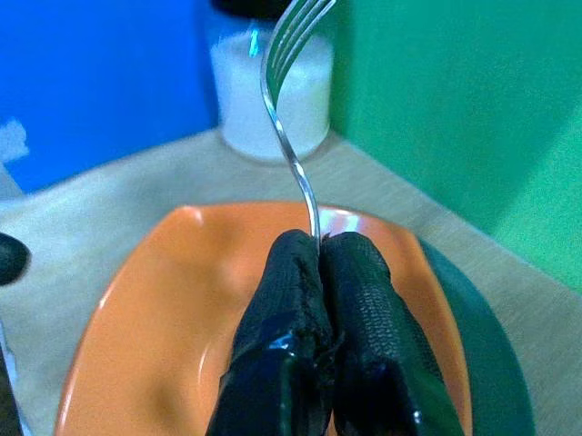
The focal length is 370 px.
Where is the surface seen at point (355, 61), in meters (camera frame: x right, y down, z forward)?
(0.053, -0.131, 0.312)

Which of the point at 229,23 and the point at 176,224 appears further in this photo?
the point at 229,23

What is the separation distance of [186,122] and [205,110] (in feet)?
0.07

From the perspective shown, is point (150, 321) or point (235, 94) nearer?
point (150, 321)

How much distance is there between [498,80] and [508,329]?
16.1 cm

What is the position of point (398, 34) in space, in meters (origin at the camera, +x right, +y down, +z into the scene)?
(0.078, -0.133, 0.268)

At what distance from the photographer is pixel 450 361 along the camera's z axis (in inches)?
6.52

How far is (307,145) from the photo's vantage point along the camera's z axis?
33.5cm

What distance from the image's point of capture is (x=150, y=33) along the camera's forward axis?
0.31 m

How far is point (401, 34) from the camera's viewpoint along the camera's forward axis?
0.27 m

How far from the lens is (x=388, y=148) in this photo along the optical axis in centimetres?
33.0

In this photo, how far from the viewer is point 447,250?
0.28 meters

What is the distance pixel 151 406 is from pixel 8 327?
136 millimetres

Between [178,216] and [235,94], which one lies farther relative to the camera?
[235,94]

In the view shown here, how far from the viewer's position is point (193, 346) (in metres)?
0.21

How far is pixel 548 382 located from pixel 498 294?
0.193ft

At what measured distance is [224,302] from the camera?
22.4 cm
